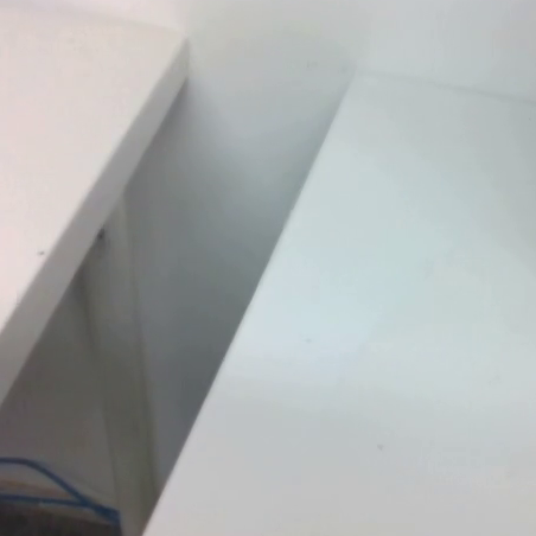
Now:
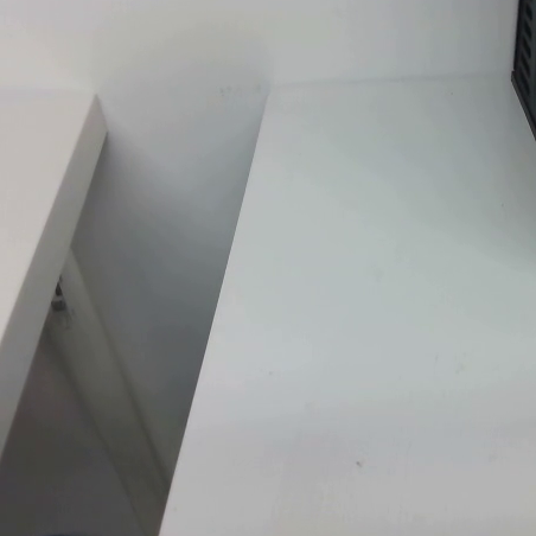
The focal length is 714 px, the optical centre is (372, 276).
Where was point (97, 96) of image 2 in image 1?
[188, 40]
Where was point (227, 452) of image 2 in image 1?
[254, 405]
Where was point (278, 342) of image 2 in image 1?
[321, 313]
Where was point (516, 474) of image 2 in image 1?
[533, 496]
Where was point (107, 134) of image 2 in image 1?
[186, 81]
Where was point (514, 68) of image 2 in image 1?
out of view
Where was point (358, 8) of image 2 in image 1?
[461, 15]
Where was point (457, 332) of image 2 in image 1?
[498, 346]
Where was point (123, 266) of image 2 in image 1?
[168, 212]
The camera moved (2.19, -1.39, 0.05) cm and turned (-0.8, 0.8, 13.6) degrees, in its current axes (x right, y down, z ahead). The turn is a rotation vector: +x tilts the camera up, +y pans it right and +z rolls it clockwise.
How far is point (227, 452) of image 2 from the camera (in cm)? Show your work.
Same point in image 1: (254, 405)
Lens distortion: small
Corrected for the turn = (254, 405) rotated by (0.8, -0.8, -13.6) degrees = (277, 420)
Parallax in x = 277 - 227 = 50 px
Pixels from centre = 277 - 372 = -95 px
Depth = (focal length · move right - pixels from centre · move ahead) / parallax = (714 · 2.19 - (-95) · 0.05) / 50 = (1563.66 - (-4.75)) / 50 = 1568.41 / 50 = 31.4 cm
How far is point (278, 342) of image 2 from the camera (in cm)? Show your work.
Same point in image 1: (321, 313)
Lens distortion: small
Corrected for the turn = (321, 313) rotated by (0.8, -0.8, -13.6) degrees = (320, 315)
Parallax in x = 320 - 278 = 42 px
Pixels from centre = 320 - 372 = -52 px
Depth = (focal length · move right - pixels from centre · move ahead) / parallax = (714 · 2.19 - (-52) · 0.05) / 42 = (1563.66 - (-2.6)) / 42 = 1566.26 / 42 = 37.3 cm
